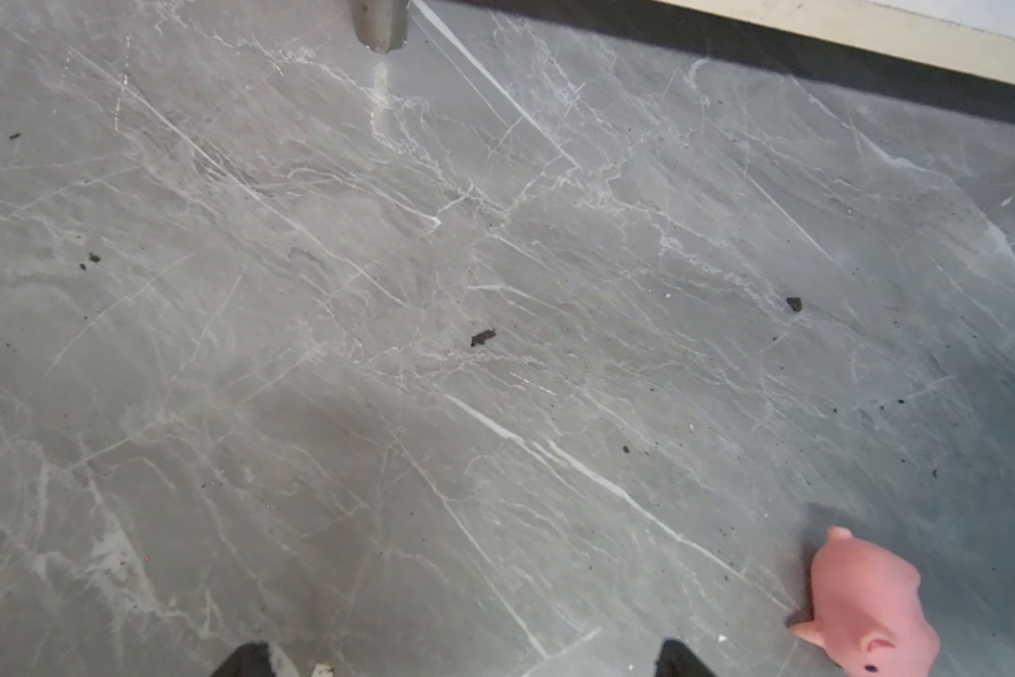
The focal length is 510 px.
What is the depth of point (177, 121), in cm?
19.4
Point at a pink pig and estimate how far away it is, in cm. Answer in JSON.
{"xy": [869, 628], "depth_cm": 16.3}
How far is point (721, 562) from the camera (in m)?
0.187
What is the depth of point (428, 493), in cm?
17.4
